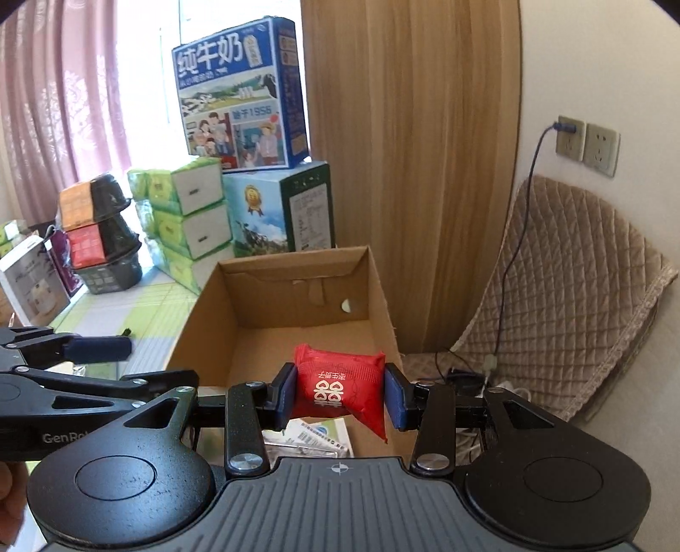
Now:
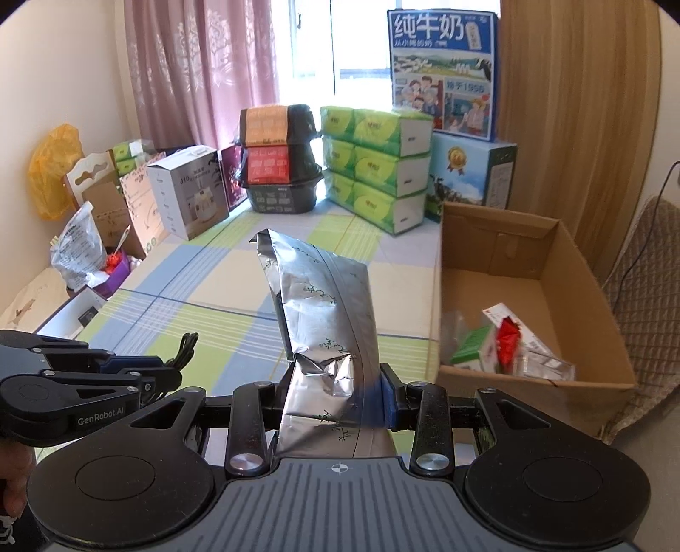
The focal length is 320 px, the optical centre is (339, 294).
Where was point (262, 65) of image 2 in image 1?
[116, 123]
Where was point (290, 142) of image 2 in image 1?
[99, 220]
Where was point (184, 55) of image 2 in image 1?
[48, 123]
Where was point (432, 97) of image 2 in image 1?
[222, 134]
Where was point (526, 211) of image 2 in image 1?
[369, 230]
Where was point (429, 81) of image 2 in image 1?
[216, 118]
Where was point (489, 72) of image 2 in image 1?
[274, 88]
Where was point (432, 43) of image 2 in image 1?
[213, 73]
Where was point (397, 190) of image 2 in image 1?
[191, 252]
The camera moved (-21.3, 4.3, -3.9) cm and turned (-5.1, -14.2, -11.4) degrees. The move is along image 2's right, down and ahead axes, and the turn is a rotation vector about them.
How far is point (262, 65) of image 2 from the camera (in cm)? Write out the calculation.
Same point in image 1: (116, 123)
Lens distortion: too large to triangulate
Estimated depth ~ 126.0 cm
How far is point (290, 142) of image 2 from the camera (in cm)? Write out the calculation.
Same point in image 1: (99, 220)
Lens distortion: too large to triangulate
Estimated depth ~ 62.6 cm
